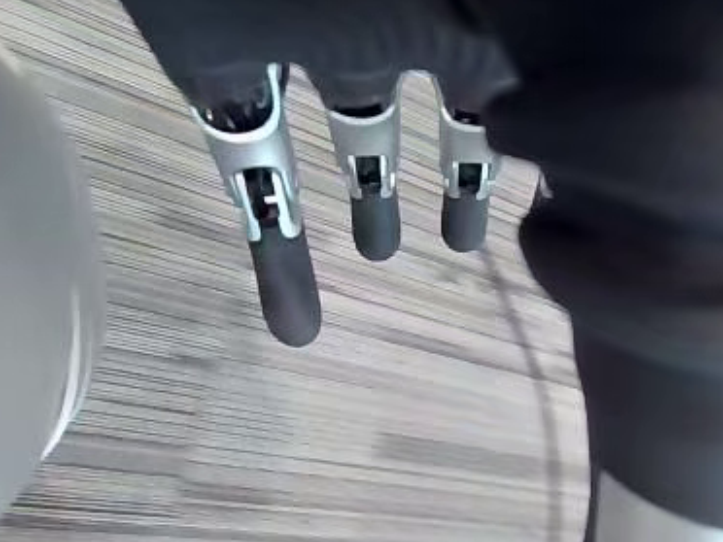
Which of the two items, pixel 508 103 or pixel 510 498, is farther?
pixel 510 498

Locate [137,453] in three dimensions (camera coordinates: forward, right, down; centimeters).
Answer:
(52.1, -18.7, 15.6)

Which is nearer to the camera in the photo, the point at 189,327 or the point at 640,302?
the point at 640,302

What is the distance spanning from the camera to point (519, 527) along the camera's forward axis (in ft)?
2.101

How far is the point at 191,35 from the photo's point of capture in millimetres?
98

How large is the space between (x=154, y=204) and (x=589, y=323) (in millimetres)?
519

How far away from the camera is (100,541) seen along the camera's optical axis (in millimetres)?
507

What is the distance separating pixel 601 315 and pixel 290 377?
522 mm

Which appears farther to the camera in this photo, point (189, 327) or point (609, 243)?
point (189, 327)

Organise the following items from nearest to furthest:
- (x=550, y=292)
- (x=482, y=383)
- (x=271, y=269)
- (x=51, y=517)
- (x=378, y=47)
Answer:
(x=550, y=292), (x=378, y=47), (x=271, y=269), (x=51, y=517), (x=482, y=383)

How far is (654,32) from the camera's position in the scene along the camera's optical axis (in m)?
0.052

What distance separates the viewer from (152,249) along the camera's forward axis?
1.767ft

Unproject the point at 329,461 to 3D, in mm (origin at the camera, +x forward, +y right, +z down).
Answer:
(574, -30, 187)

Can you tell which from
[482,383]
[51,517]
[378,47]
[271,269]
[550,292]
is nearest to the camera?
[550,292]

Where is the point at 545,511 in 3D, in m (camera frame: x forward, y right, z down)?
(0.653, 0.216, 0.286)

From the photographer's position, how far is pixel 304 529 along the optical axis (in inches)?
22.08

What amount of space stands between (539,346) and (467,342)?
98mm

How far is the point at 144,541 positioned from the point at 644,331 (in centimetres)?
55.2

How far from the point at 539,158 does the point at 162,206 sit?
51.6cm

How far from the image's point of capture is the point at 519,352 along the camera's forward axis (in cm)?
65.8

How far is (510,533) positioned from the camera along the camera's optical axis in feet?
2.086

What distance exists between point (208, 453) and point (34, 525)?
134 mm

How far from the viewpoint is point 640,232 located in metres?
0.059
